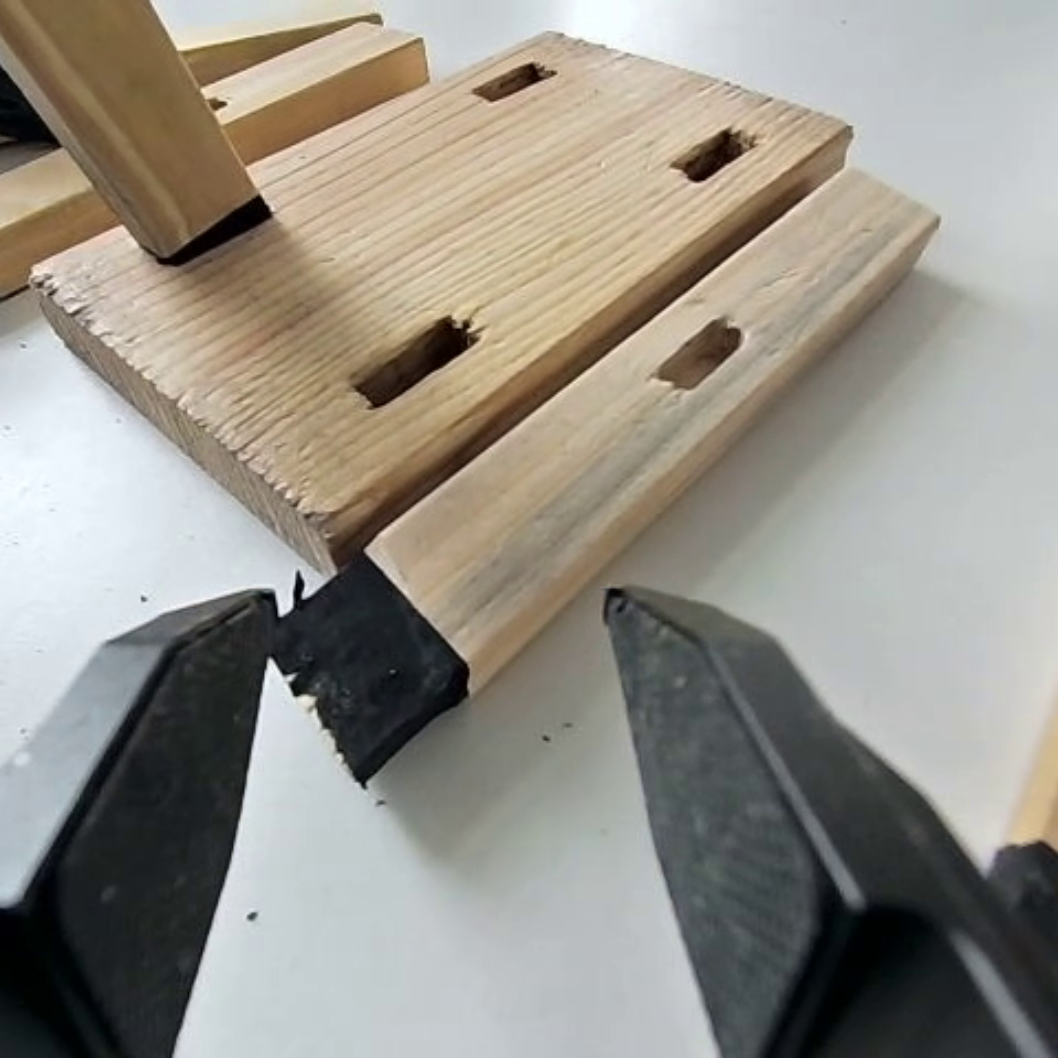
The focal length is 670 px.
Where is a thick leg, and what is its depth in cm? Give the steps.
Location: (95, 65)
Opposite edges: (65, 145), (181, 60)
Size in pixels = sqrt((181 - 65)^2 + (145 - 60)^2) = 144 px
Real size: about 3.5 cm
Depth = focal length * real size / size in pixels = 670 * 3.5 / 144 = 16.3 cm
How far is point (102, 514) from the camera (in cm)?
16.5
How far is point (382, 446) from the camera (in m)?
0.144
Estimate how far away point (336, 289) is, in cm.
17.6
